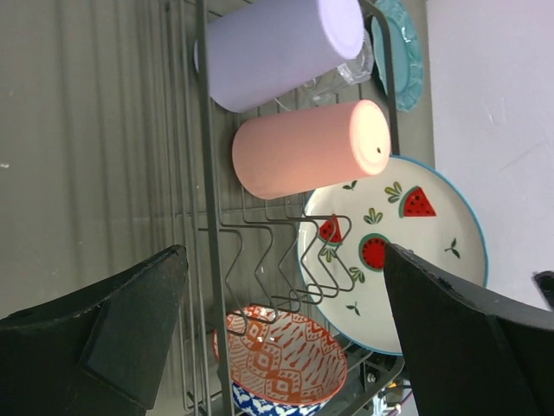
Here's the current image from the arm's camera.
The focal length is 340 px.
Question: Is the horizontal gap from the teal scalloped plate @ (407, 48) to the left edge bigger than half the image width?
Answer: Yes.

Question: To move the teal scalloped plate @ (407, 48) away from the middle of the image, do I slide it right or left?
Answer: Right.

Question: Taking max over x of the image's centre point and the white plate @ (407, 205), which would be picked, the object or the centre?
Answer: The object.

